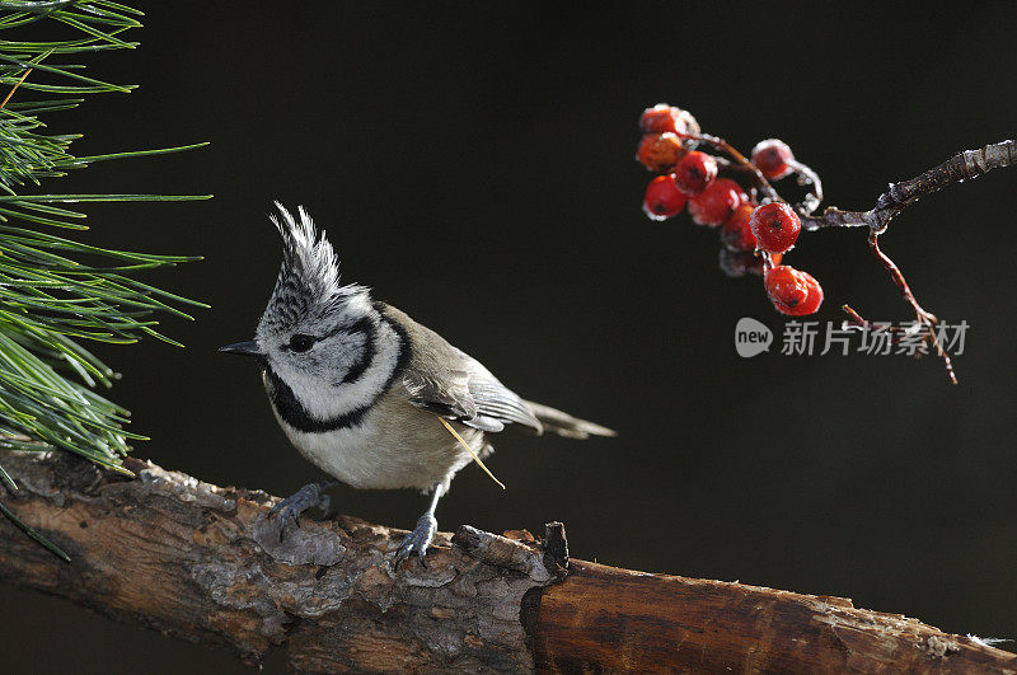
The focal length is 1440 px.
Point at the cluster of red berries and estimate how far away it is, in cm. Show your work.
Position in the image: (727, 205)
Edges: (643, 111), (819, 304)
Size in the image = √((819 − 643)² + (304 − 111)²) = 261 px
Real size ≈ 5.7 cm
Distance from the camera = focal length × real size ÷ size in the image = 1440 × 5.7 ÷ 261 = 31.4 cm
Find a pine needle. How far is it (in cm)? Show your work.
Position in the image: (469, 450)
Edges: (436, 415), (504, 488)
Size in the image = √((504 − 436)² + (488 − 415)²) = 100 px
Real size ≈ 2.5 cm
Distance from the camera = focal length × real size ÷ size in the image = 1440 × 2.5 ÷ 100 = 36.0 cm
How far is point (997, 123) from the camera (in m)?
0.436
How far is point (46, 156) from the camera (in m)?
0.303
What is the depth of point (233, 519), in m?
0.349
